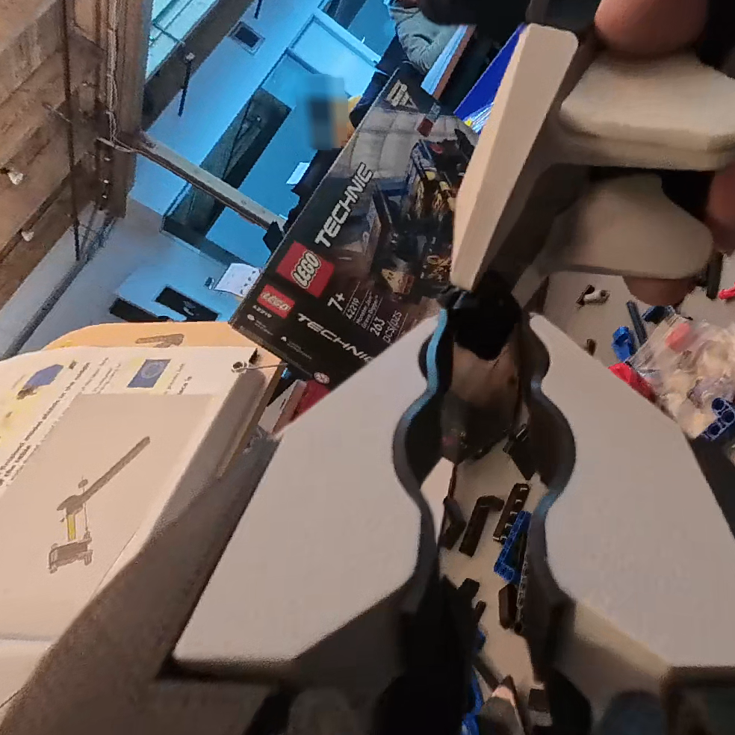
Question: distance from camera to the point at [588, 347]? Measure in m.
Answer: The camera is 0.376 m from the point at [588, 347].

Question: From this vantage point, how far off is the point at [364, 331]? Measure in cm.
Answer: The camera is 39.0 cm from the point at [364, 331].

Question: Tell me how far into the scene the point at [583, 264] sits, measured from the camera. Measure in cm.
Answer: That's 16.3 cm.

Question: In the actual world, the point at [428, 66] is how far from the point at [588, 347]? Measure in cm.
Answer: Somewhere around 359.3 cm.

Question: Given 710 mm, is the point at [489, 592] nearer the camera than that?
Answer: Yes

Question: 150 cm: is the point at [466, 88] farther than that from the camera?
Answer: Yes

